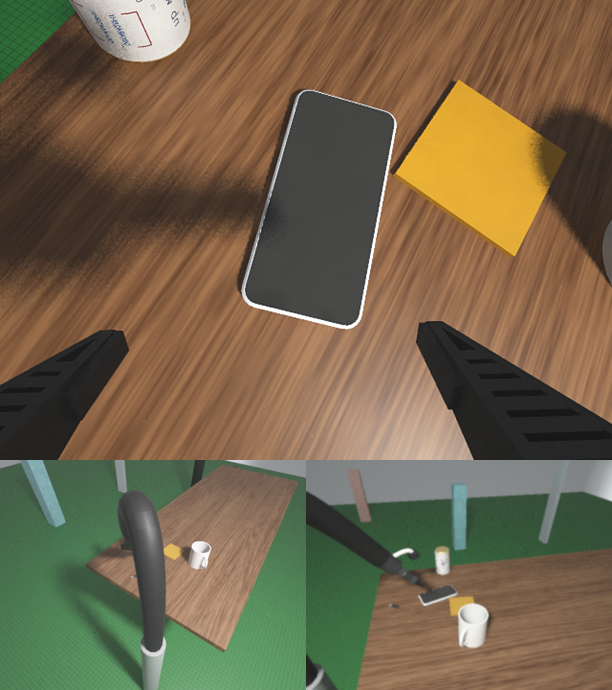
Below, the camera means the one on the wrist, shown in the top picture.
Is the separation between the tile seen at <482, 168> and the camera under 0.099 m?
no

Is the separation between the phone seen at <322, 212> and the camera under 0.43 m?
yes

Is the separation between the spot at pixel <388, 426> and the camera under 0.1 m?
no

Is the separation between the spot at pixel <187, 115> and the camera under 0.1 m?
no

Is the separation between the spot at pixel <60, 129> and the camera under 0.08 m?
no

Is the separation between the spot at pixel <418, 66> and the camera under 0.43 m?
yes

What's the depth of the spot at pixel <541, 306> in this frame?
I'd say 0.204 m.

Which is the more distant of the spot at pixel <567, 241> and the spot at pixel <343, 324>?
I'd go with the spot at pixel <567, 241>.

